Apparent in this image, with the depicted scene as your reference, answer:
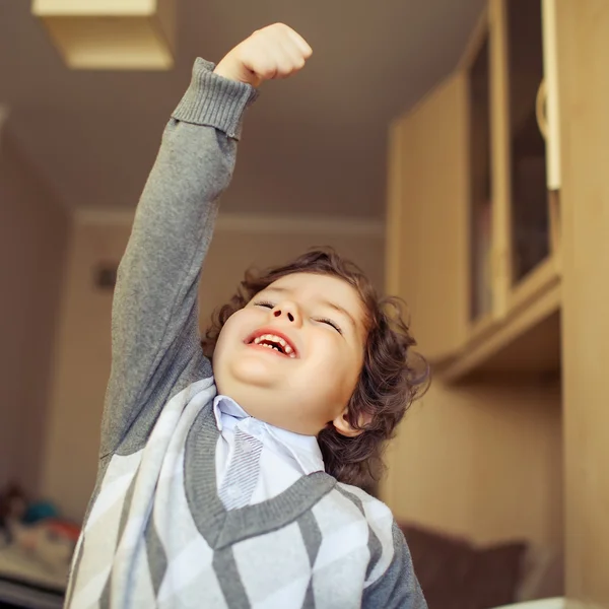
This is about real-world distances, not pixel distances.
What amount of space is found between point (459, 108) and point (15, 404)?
5.97ft

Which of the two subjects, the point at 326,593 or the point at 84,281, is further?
the point at 84,281

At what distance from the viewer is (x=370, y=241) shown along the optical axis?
9.93 feet

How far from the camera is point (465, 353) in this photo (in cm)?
177

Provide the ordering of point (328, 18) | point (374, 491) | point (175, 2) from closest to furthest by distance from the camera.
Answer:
point (175, 2) < point (328, 18) < point (374, 491)

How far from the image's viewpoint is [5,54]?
196cm

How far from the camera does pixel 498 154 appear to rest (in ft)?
5.01

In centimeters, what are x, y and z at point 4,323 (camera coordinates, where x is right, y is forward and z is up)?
(-102, 249, -6)

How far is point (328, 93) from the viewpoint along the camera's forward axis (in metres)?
2.07

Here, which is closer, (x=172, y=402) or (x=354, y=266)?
(x=172, y=402)

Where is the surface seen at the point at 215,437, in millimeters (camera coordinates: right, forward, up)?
(-85, 704, -128)

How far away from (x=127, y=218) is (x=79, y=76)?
1048 millimetres

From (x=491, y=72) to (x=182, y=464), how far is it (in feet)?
4.17

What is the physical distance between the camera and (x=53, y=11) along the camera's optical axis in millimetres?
1293

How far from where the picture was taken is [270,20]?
1.77m

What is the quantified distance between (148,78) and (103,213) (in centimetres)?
114

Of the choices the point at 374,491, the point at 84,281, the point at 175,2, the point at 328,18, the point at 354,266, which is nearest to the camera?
the point at 354,266

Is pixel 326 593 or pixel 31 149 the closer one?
pixel 326 593

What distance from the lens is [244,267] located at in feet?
9.92

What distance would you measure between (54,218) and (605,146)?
2423 millimetres

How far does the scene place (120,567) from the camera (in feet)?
1.98

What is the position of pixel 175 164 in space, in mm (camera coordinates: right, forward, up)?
(-119, 673, 128)

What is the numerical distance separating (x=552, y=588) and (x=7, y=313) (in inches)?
74.8
